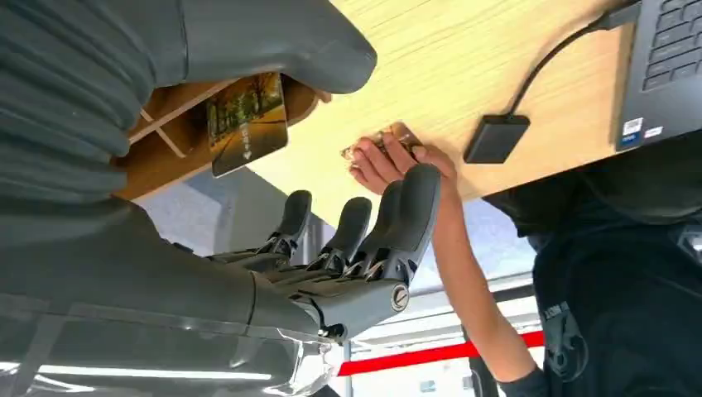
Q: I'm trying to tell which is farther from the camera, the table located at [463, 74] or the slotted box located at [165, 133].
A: table
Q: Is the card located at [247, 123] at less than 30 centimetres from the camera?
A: Yes
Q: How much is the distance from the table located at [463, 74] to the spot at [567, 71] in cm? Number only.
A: 10
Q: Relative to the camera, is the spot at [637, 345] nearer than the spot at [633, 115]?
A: No
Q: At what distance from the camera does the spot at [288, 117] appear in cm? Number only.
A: 18
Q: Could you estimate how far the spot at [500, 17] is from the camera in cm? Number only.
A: 28
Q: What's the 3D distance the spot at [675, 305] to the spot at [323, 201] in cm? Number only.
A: 55
